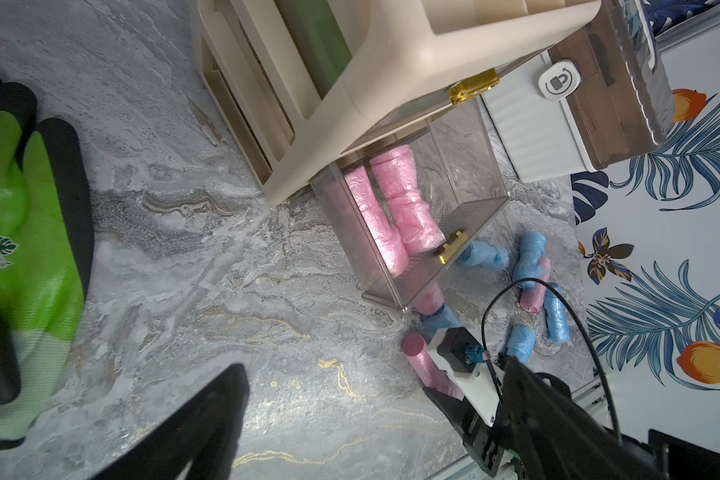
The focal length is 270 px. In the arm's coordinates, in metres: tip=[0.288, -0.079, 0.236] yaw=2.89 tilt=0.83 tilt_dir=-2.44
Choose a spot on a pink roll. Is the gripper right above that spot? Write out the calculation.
Pink roll: pixel (385, 234)
Going straight down, the gripper lands at: (262, 312)
Offset right in the image ≈ 0.088 m
Offset up in the image ≈ 0.072 m
Image right, in the arm's axes = (cos(yaw), sin(yaw)) = (cos(2.89), sin(2.89)) = (-0.969, 0.249)
Image up, in the arm's axes = (-sin(yaw), cos(yaw)) = (-0.249, -0.969)
Move = offset right · image right + offset up · image up = 0.088 · (-0.969, 0.249) + 0.072 · (-0.249, -0.969) = (-0.103, -0.048) m
Goal = tip + move = (0.288, -0.079) + (-0.103, -0.048) = (0.185, -0.127) m
Distance to move = √((-0.103)² + (-0.048)²) = 0.114 m
Lined up (within 0.02 m)? 0.114 ≥ 0.02, so no
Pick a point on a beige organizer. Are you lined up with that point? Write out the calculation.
Beige organizer: pixel (417, 44)
Going straight down, the gripper lands at: (262, 312)
Offset right in the image ≈ -0.002 m
Offset up in the image ≈ 0.105 m
Image right, in the arm's axes = (cos(yaw), sin(yaw)) = (cos(2.89), sin(2.89)) = (-0.969, 0.249)
Image up, in the arm's axes = (-sin(yaw), cos(yaw)) = (-0.249, -0.969)
Move = offset right · image right + offset up · image up = -0.002 · (-0.969, 0.249) + 0.105 · (-0.249, -0.969) = (-0.024, -0.102) m
Goal = tip + move = (0.288, -0.079) + (-0.024, -0.102) = (0.264, -0.181) m
Distance to move = √((-0.024)² + (-0.102)²) = 0.105 m
Lined up (within 0.02 m)? 0.105 ≥ 0.02, so no
